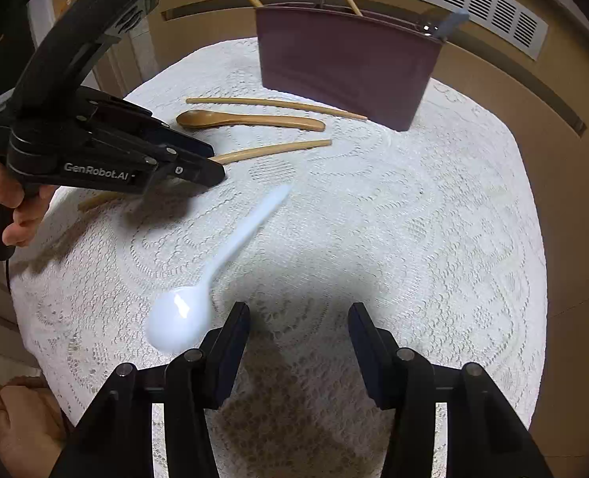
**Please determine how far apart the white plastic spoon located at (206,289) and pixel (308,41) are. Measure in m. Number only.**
0.227

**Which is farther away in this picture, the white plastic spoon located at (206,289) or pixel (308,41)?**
pixel (308,41)

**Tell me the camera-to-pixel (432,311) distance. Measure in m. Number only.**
0.125

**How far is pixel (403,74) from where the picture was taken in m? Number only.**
0.157

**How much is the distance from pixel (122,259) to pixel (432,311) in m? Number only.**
0.206

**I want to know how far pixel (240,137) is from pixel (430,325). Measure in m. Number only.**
0.204

